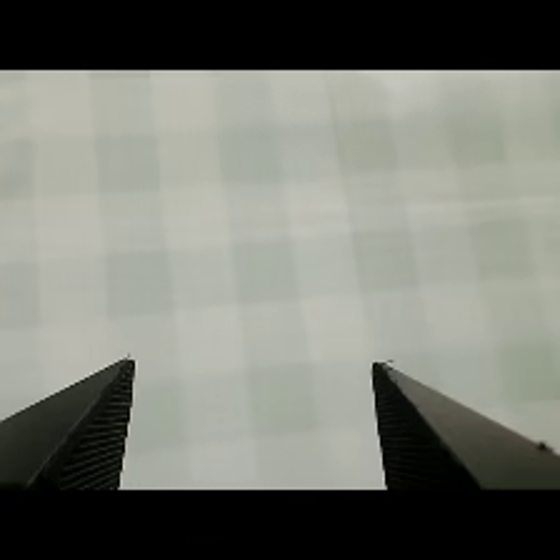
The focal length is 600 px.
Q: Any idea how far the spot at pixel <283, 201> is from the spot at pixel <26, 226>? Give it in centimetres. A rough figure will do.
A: 16 centimeters
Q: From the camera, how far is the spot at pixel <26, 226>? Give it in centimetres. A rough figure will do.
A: 36 centimeters
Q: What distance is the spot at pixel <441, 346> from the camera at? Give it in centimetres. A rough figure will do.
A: 37 centimeters
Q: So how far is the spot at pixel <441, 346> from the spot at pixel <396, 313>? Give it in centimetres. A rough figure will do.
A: 3 centimeters
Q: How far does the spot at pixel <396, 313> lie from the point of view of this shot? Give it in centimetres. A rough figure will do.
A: 37 centimeters
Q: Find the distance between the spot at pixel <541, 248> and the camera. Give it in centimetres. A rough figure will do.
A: 39 centimeters
